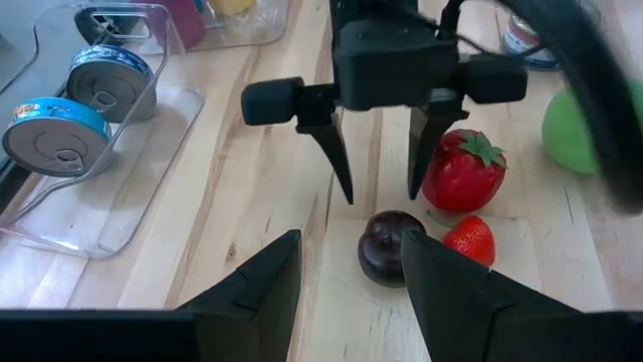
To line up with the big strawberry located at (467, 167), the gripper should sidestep right.
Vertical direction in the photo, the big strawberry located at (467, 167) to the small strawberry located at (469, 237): down.
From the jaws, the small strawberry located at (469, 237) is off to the right as seen in the photo.
